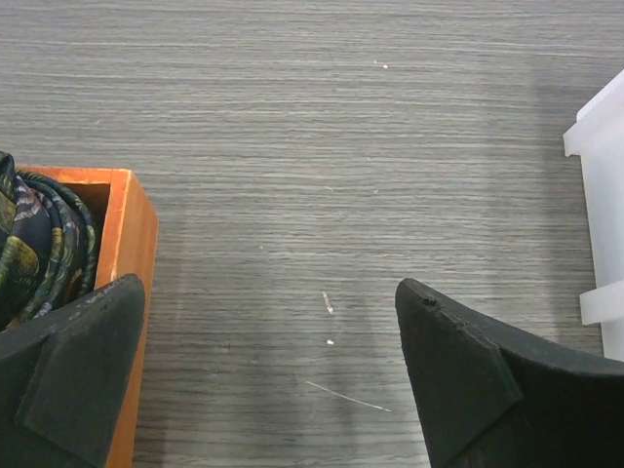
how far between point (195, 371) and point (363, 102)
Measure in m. Roughly 0.164 m.
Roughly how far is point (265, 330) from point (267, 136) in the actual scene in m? Roughly 0.101 m.
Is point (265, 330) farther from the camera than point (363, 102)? Nope.
